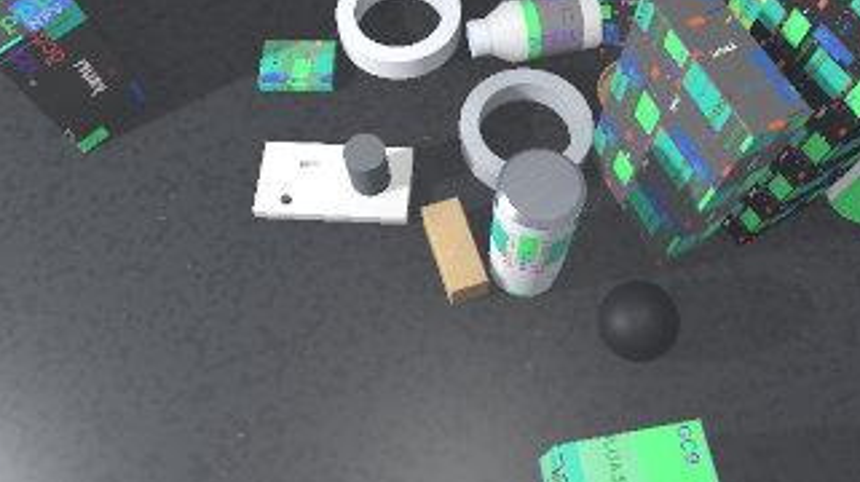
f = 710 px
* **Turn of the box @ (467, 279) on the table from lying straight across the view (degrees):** 72
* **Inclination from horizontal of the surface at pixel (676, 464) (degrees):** 0
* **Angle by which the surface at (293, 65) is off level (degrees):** 0
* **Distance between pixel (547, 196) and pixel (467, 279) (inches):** 4
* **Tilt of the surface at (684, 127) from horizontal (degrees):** 90
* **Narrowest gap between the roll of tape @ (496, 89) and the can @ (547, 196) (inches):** 1
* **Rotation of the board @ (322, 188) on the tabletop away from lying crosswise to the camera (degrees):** 4
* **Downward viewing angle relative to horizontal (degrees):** 68
